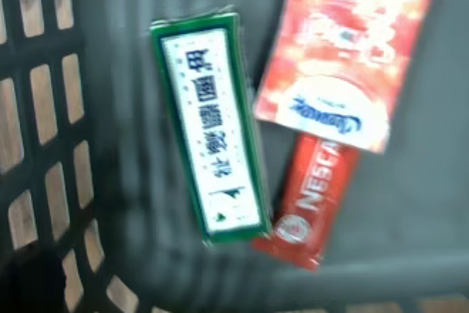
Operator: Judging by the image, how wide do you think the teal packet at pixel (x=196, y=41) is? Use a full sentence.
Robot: The teal packet at pixel (x=196, y=41) is roughly 1.2in across.
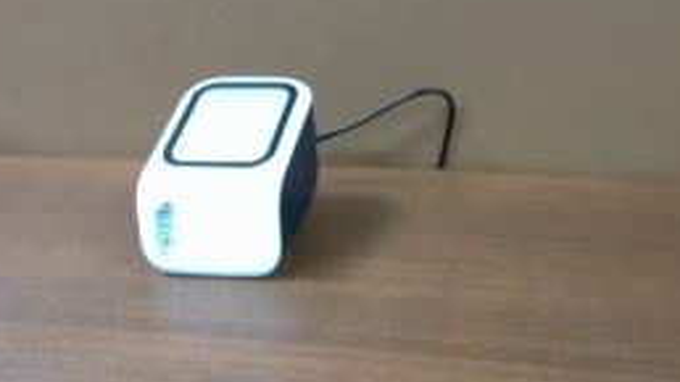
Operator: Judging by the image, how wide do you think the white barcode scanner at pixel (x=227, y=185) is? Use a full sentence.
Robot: The white barcode scanner at pixel (x=227, y=185) is roughly 4.1in across.
